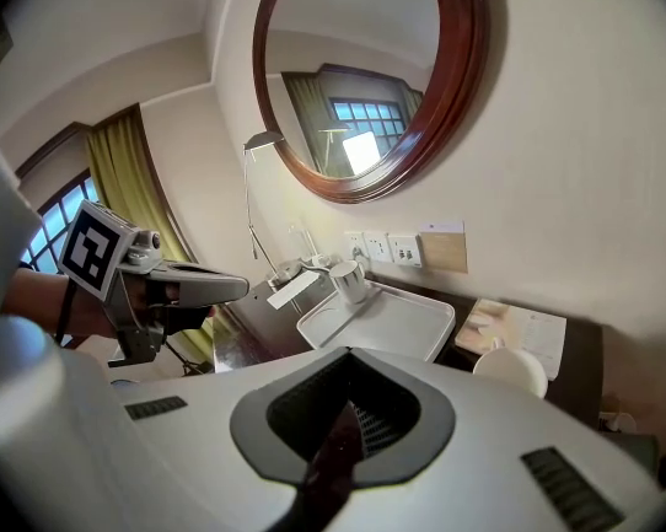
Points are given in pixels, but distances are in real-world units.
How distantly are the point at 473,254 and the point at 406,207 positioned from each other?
177 mm

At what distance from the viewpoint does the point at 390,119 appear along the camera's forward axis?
27.7 centimetres

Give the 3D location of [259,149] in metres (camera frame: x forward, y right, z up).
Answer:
(0.846, -0.399, 0.610)

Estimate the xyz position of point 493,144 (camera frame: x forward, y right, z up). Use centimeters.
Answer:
(18.2, 23.6, 17.9)

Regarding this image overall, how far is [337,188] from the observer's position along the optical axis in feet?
1.634

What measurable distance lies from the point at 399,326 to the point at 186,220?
1.450 metres

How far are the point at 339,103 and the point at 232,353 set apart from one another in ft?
2.401

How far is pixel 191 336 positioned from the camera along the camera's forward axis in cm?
129.6

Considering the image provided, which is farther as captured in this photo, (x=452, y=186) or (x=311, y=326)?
(x=311, y=326)

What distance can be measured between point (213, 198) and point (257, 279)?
27.50 inches

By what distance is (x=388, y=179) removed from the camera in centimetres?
34.8

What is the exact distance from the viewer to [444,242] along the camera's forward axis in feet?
1.140

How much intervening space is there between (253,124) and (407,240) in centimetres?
93.4

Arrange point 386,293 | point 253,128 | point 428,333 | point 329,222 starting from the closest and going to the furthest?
point 428,333
point 386,293
point 329,222
point 253,128

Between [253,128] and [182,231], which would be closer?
[253,128]

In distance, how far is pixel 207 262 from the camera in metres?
1.228

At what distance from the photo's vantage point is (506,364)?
154mm

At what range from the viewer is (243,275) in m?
1.390

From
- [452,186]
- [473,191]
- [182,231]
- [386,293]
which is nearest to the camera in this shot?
[473,191]

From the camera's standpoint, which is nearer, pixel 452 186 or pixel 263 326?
pixel 452 186

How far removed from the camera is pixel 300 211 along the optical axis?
32.73 inches

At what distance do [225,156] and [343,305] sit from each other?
138.2 centimetres

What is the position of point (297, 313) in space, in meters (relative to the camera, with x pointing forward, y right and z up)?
(0.562, -0.108, -0.148)
